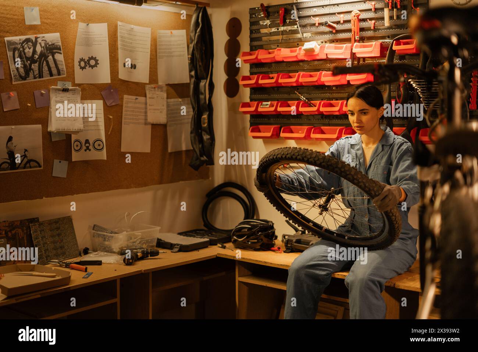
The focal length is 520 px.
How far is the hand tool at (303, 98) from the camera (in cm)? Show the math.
Opposite edges: (294, 91), (313, 106)
Actual span across the line of sight ≈ 15.3 cm
Apparent span = sqrt((313 - 294)^2 + (106 - 91)^2) = 24 px
Distance from the camera = focal length * actual span / apparent span = 520 * 15.3 / 24 = 331.5 cm
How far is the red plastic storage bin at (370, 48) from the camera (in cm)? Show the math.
Opposite edges: (352, 50), (387, 48)
Actual span across the line of sight ≈ 19.2 cm
Apparent span = sqrt((387 - 352)^2 + (50 - 48)^2) = 35 px
Distance from the camera = focal length * actual span / apparent span = 520 * 19.2 / 35 = 285.3 cm
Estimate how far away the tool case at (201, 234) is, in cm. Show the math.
Opposite edges: (181, 232), (230, 241)
Actual span across the line of sight ≈ 32.8 cm
Apparent span = sqrt((230 - 181)^2 + (241 - 232)^2) = 50 px
Distance from the camera = focal length * actual span / apparent span = 520 * 32.8 / 50 = 341.1 cm
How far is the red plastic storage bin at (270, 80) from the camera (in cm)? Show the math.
Opposite edges: (258, 81), (278, 79)
Actual span across the line of sight ≈ 12.8 cm
Apparent span = sqrt((278 - 258)^2 + (81 - 79)^2) = 20 px
Distance from the camera = focal length * actual span / apparent span = 520 * 12.8 / 20 = 332.8 cm
